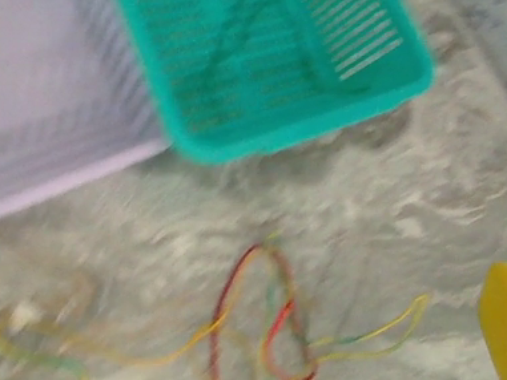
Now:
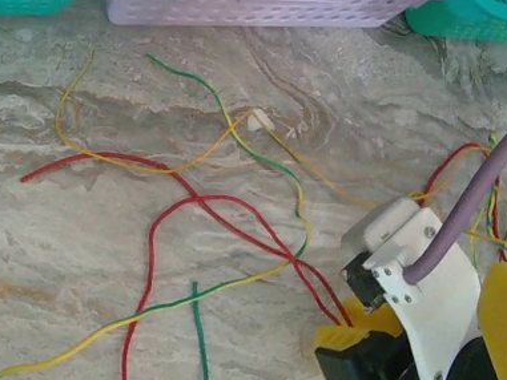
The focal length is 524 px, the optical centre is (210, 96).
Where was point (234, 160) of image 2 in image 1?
[1, 373]
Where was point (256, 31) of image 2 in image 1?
[2, 216]
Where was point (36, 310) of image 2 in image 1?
out of view
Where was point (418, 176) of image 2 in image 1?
[208, 300]
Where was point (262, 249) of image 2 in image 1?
out of view
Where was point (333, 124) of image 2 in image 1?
[106, 284]
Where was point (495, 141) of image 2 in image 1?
[280, 232]
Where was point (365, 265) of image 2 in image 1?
out of view
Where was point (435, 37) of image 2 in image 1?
hidden
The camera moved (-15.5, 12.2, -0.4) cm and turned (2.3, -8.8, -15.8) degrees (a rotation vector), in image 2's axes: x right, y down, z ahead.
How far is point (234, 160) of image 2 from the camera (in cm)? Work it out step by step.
Match in image 1: (1, 373)
Lens distortion: small
Corrected for the turn = (1, 373) rotated by (-2.3, 8.8, 15.8) degrees = (19, 329)
Disparity in x = 19 − 234 = -215 px
Pixels from centre = 19 − 210 = -191 px
Depth = (focal length × move right − pixels from centre × move ahead) / disparity = (524 × (-15.5) − (-191) × (-0.4)) / (-215) = (-8122 − 76.4) / (-215) = -8198.4 / (-215) = 38.1 cm
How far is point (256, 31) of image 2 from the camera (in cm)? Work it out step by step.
Match in image 1: (2, 216)
Lens distortion: small
Corrected for the turn = (2, 216) rotated by (-2.3, 8.8, 15.8) degrees = (62, 183)
Disparity in x = 62 − 256 = -194 px
Pixels from centre = 62 − 210 = -148 px
Depth = (focal length × move right − pixels from centre × move ahead) / disparity = (524 × (-15.5) − (-148) × (-0.4)) / (-194) = (-8122 − 59.2) / (-194) = -8181.2 / (-194) = 42.2 cm
